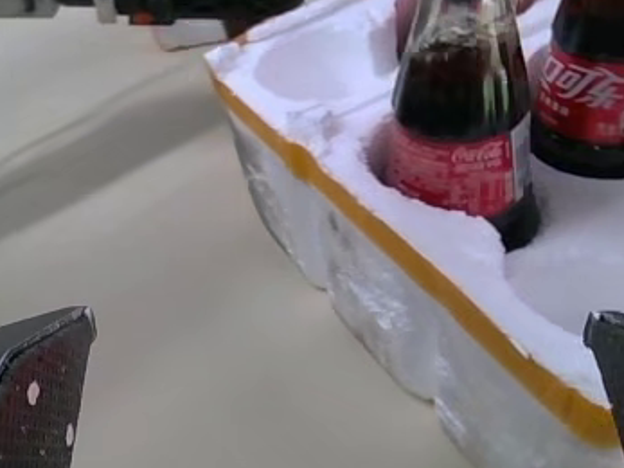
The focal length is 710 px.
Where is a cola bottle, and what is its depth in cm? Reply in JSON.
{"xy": [459, 130], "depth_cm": 23.6}
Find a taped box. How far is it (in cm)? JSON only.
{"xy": [475, 326], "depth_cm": 21.2}
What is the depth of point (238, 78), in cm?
32.2
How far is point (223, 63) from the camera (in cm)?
32.8
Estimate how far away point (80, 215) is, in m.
0.451
